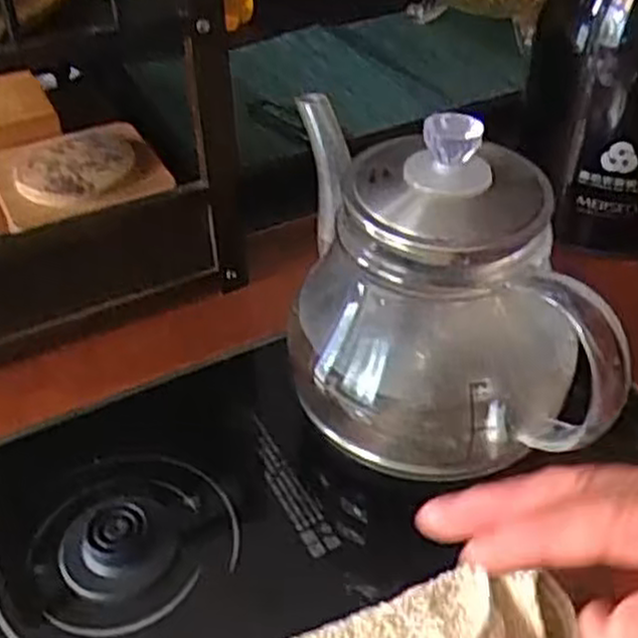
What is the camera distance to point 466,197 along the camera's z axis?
34.1cm

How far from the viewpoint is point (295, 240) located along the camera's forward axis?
0.600 meters

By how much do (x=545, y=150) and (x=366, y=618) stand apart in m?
0.438

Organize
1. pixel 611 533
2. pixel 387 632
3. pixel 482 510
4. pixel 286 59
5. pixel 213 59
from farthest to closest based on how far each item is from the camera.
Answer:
pixel 286 59
pixel 213 59
pixel 387 632
pixel 482 510
pixel 611 533

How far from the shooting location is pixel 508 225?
33.9cm

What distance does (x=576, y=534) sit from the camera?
0.772 feet

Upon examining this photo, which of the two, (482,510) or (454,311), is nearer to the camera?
(482,510)

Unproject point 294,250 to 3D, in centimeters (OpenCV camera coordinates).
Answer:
(-1.8, -5.1, 59.7)

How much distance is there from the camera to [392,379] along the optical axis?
1.219ft

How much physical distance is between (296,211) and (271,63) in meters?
0.167

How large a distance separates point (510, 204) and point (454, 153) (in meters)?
0.035

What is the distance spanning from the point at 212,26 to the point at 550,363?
23.9cm

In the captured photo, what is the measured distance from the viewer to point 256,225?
582 millimetres

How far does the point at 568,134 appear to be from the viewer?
0.635 metres

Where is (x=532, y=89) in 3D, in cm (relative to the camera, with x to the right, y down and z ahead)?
(16.3, -17.6, 60.5)

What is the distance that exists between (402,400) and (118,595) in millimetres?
162

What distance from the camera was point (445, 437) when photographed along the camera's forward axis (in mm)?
372

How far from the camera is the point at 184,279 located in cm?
51.9

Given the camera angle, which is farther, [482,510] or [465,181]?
[465,181]

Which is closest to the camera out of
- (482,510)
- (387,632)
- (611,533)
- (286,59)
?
(611,533)

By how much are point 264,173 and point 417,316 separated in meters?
0.256

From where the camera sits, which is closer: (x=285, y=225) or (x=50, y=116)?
(x=50, y=116)

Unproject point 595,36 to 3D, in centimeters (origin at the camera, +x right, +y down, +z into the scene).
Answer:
(18.4, -18.8, 52.6)
